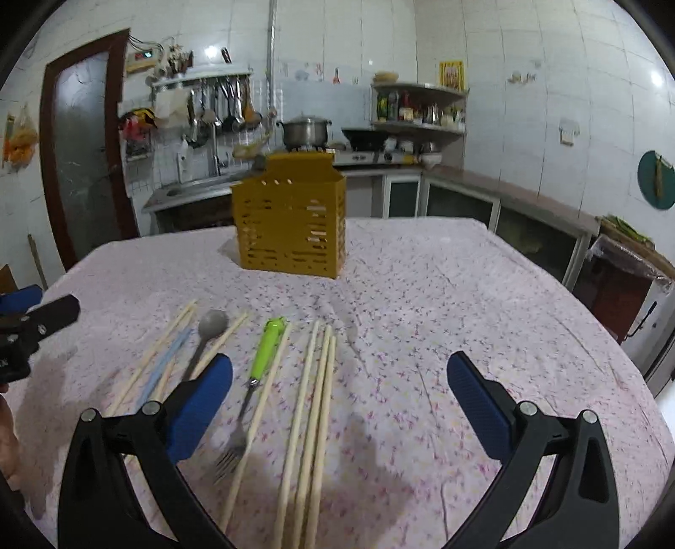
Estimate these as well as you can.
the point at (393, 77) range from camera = 1493 millimetres
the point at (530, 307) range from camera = 284 millimetres
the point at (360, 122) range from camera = 1725 millimetres
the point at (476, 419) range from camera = 73 millimetres
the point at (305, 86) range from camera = 1378 millimetres
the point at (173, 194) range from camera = 942 millimetres
